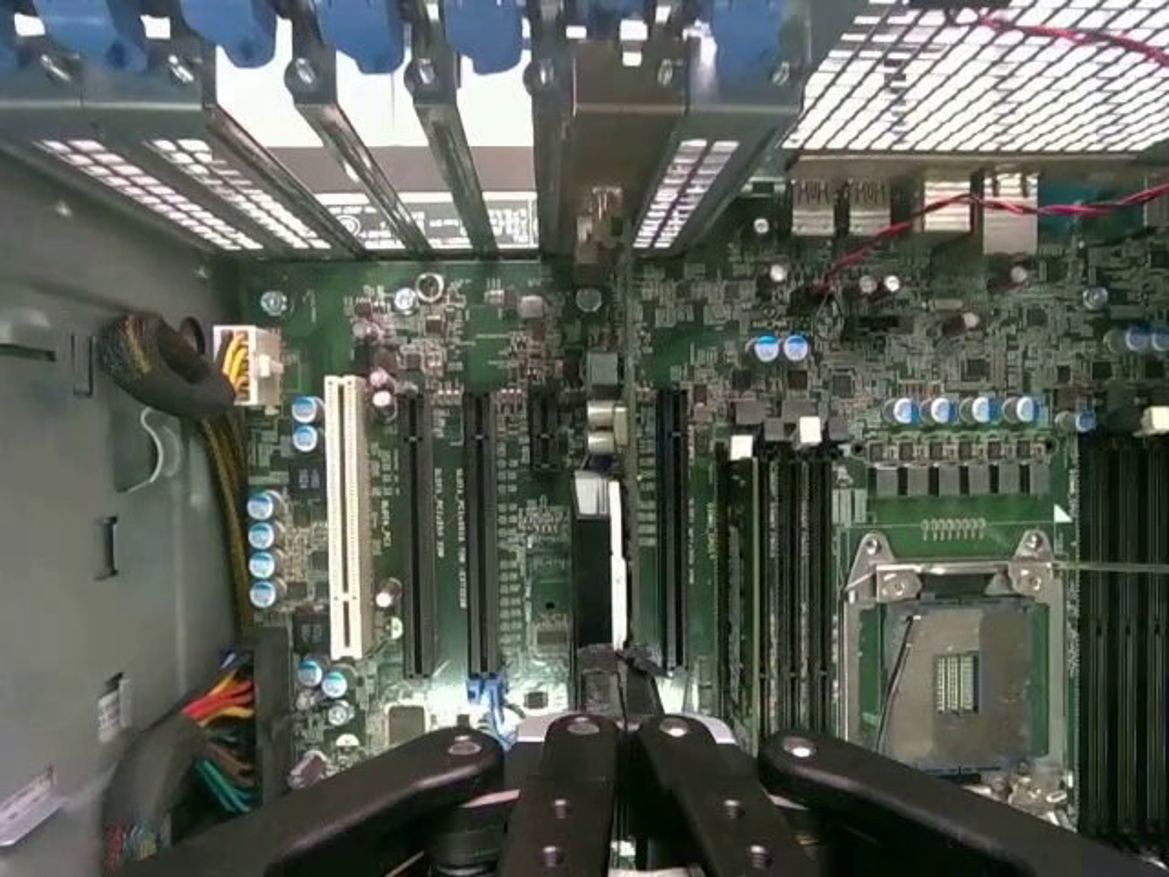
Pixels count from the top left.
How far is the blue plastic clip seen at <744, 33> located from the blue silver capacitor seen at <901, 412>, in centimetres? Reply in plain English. The real-world distance between the blue plastic clip seen at <744, 33> and the blue silver capacitor seen at <901, 412> is approximately 14.8 cm.
